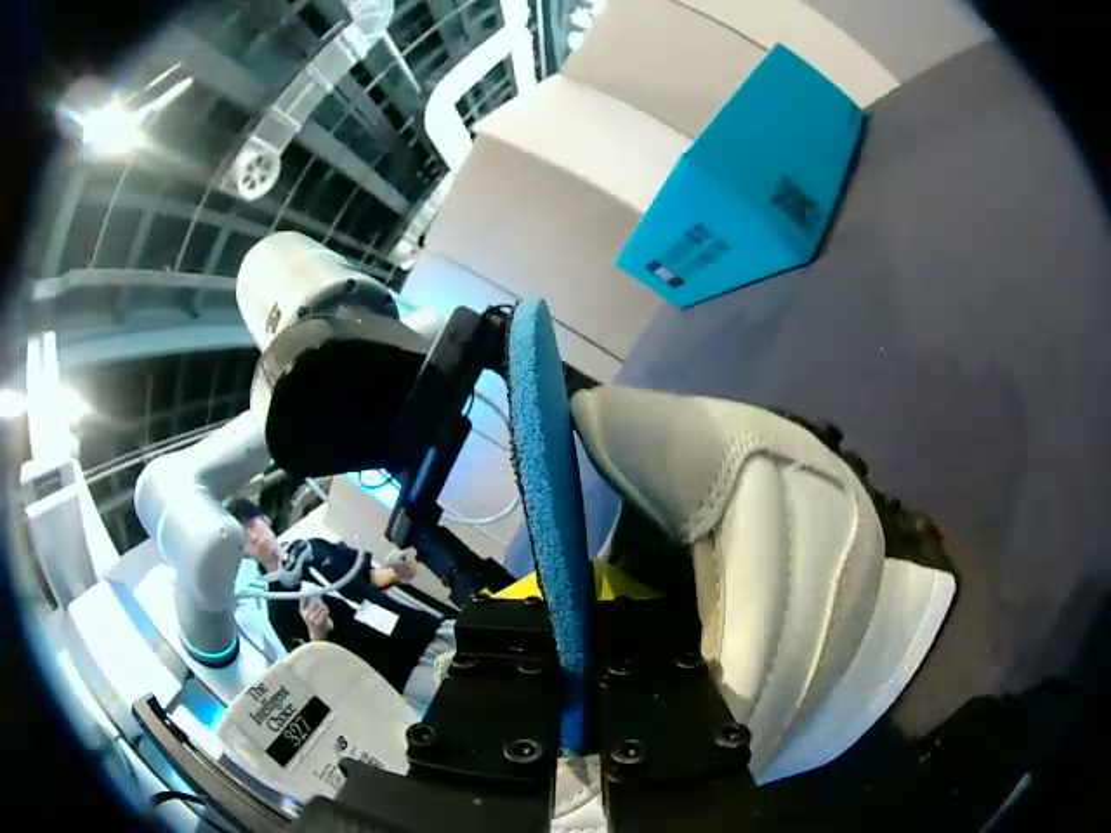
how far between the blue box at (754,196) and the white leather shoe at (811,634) 12.0 inches.
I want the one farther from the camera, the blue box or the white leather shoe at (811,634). The blue box.
